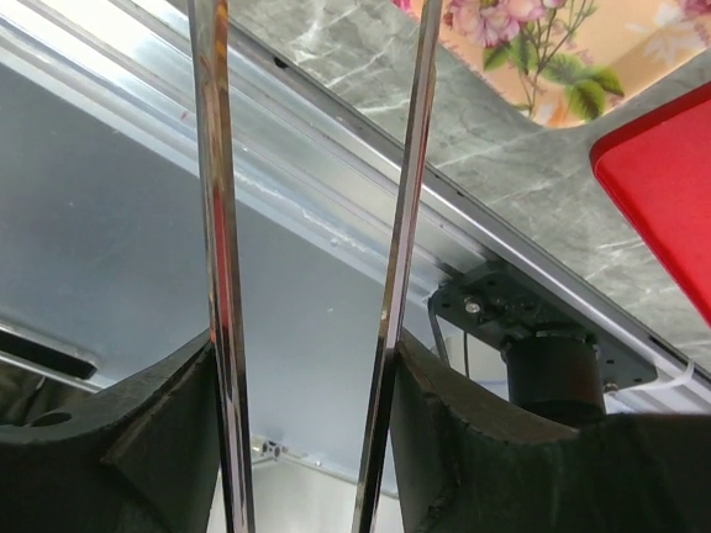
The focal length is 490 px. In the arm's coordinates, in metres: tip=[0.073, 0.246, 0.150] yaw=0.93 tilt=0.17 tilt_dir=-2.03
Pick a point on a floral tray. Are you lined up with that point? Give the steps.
Floral tray: at (567, 46)
Where the gripper would land: (364, 86)
Offset right in the image ≈ 0.083 m
Offset up in the image ≈ 0.029 m
Image right, in the arm's axes = (cos(yaw), sin(yaw)) = (cos(0.93), sin(0.93)) = (0.598, 0.802)
Image up, in the arm's axes = (-sin(yaw), cos(yaw)) = (-0.802, 0.598)
Move = offset right × image right + offset up × image up = 0.083 × (0.598, 0.802) + 0.029 × (-0.802, 0.598) = (0.026, 0.084) m
Goal = tip + move = (0.073, 0.246) + (0.026, 0.084) = (0.099, 0.330) m
Distance to move = √(0.026² + 0.084²) = 0.088 m
Lined up (within 0.02 m)? 0.088 ≥ 0.02, so no
